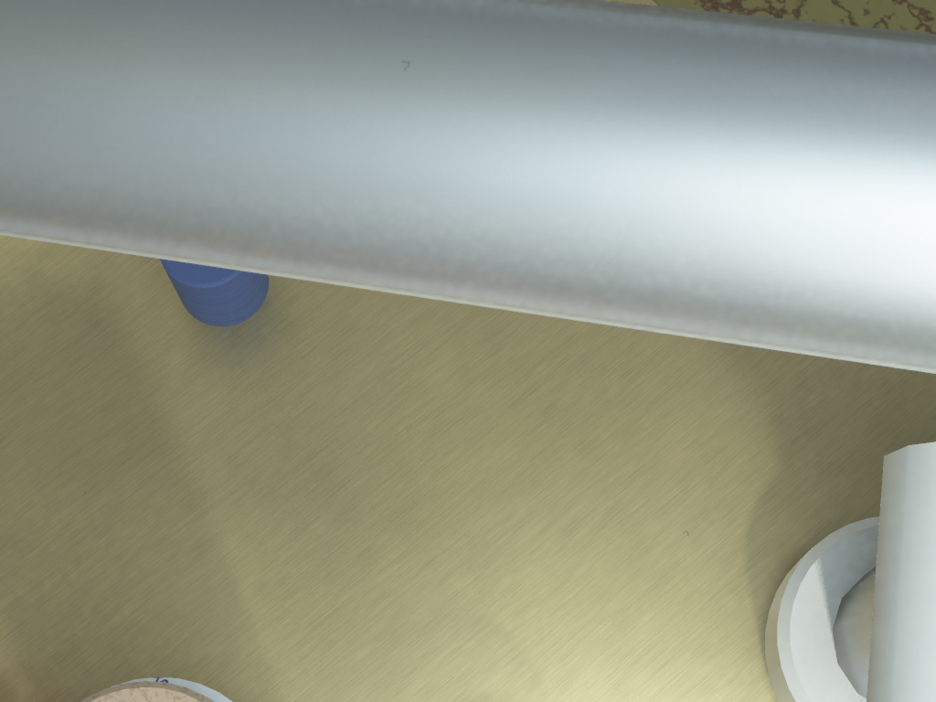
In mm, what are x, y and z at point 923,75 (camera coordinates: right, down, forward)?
(71, -43, 251)

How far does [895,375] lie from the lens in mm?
664

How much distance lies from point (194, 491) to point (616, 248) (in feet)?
1.377

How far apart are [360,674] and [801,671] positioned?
16.9 cm

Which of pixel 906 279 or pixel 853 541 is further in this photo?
pixel 853 541

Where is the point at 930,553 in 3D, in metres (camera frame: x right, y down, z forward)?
(0.137, 0.060, 0.478)

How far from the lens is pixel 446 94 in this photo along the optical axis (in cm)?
26.2

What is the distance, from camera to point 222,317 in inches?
25.98

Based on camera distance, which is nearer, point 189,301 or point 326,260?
point 326,260

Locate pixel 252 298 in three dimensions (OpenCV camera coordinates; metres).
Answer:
(-0.088, -0.022, 0.658)

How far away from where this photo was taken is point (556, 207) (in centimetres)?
25.9

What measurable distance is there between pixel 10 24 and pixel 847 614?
39.5 cm

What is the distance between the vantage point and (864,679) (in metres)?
0.573

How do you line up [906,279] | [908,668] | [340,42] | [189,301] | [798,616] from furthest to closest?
[189,301], [798,616], [908,668], [340,42], [906,279]

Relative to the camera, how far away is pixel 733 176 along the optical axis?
9.88 inches

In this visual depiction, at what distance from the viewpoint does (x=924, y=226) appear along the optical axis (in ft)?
0.803

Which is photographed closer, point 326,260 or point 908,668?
point 326,260

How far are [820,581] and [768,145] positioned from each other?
0.383 m

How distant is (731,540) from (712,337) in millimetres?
380

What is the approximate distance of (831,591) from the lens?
0.602m

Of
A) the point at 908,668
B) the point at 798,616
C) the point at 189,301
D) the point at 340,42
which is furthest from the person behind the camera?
the point at 189,301

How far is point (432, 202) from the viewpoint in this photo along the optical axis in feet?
0.869
